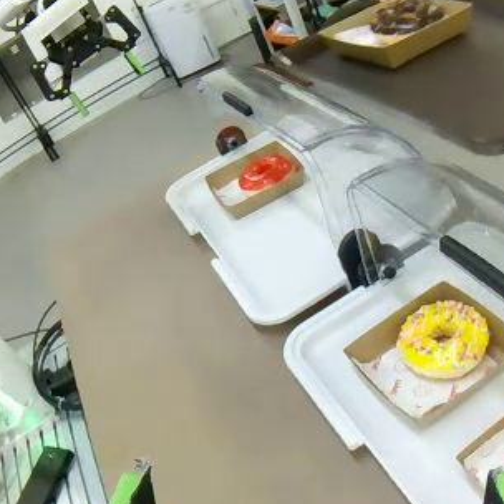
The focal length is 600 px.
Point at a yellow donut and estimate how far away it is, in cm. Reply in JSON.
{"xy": [443, 342], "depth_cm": 60.1}
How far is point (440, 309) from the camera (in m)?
0.628
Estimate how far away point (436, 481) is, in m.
0.527
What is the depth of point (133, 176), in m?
3.141
